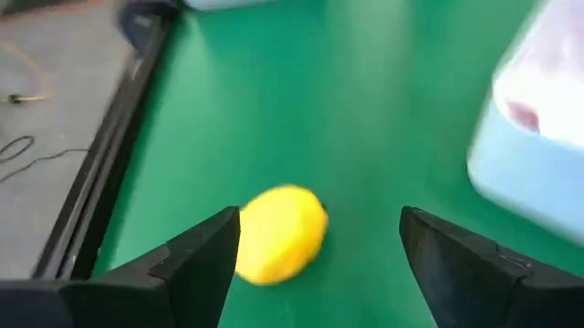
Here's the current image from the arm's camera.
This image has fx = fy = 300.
Lining my fingers up with the yellow lemon seen at (283, 218) takes a sideways move of seventeen millimetres to the left.
For the arm to point straight at the yellow lemon seen at (283, 218), its up/down shift in the gripper's own frame is thirty-one millimetres down.
Depth-wise, along the approach, the yellow lemon seen at (283, 218) lies in front of the fingers by fifty-three millimetres.
